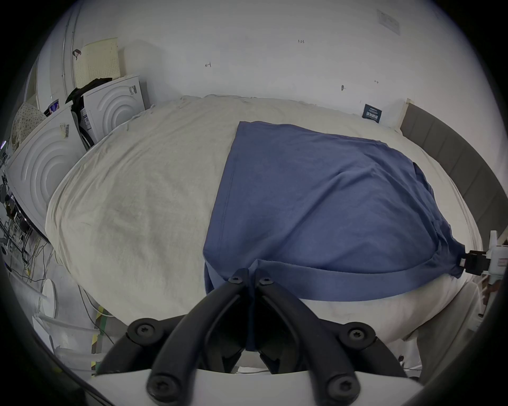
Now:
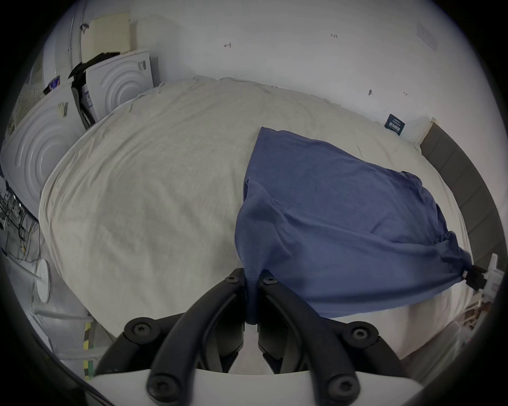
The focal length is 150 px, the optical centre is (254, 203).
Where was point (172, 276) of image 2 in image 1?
[166, 231]
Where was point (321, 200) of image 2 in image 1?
[286, 169]
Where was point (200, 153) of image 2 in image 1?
[189, 151]
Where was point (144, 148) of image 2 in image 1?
[144, 154]
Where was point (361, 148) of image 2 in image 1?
[330, 133]
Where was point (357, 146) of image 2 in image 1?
[326, 132]
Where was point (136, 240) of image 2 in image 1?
[139, 211]
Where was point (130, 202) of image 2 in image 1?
[135, 189]
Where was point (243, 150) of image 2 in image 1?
[222, 145]
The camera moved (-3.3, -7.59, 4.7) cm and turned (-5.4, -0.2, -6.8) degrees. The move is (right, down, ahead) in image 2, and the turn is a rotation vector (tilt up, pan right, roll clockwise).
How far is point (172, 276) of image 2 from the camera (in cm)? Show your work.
Same point in image 1: (166, 231)
Lens distortion: too large to triangulate
Depth ≈ 13.9 cm
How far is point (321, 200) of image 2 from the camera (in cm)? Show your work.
Same point in image 1: (286, 169)
Lens distortion: small
Corrected for the turn = (286, 169) rotated by (5.4, 0.2, 6.8) degrees = (292, 158)
Disparity in y = 158 - 200 = -42 px
Pixels from centre = 158 - 203 = -45 px
Depth = (focal length × move down - pixels from centre × move ahead) / disparity = (150 × (-7.59) - (-45) × 4.7) / (-42) = (-1138.5 - (-211.5)) / (-42) = -927 / (-42) = 22.1 cm
